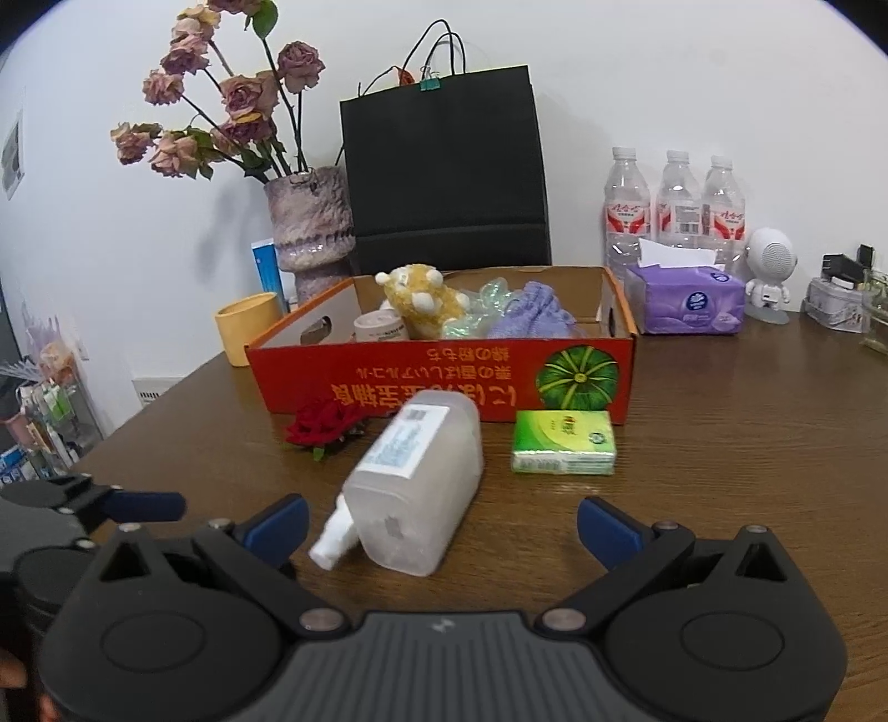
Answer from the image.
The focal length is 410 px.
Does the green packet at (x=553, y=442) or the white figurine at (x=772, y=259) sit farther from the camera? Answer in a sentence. The white figurine is the more distant one.
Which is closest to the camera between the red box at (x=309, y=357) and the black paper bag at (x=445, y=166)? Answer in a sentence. It's the red box.
